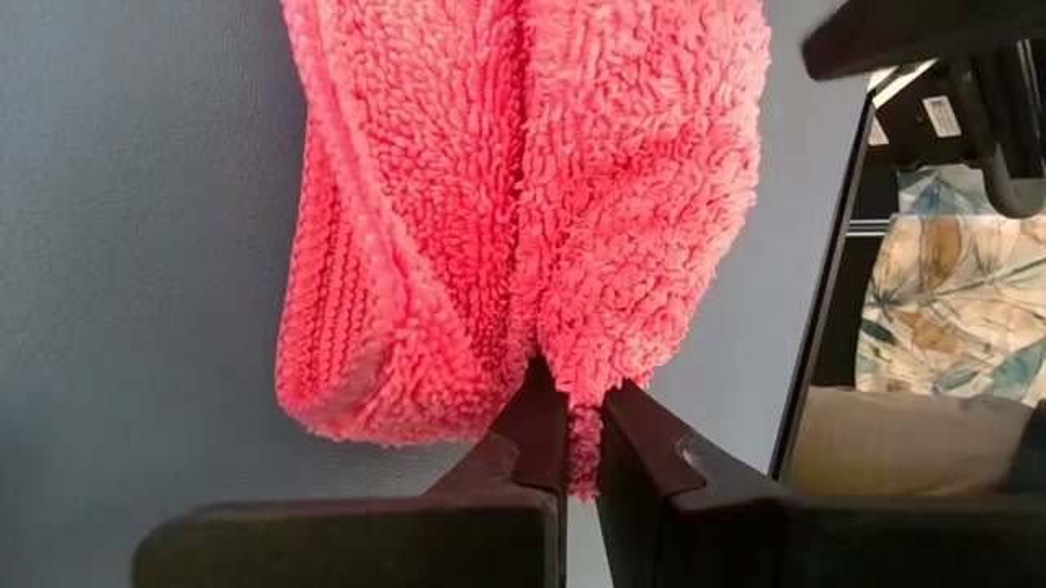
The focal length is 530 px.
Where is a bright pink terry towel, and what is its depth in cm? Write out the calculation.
Pixel: (528, 187)
Opposite edges: (296, 239), (726, 248)
Size in the image = sqrt((726 - 296)^2 + (248 - 239)^2) = 430 px
Actual size: about 7.4 cm
Distance = focal length * actual size / size in the image = 530 * 7.4 / 430 = 9.1 cm
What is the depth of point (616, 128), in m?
0.092
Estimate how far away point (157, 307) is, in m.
0.080
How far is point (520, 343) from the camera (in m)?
0.098
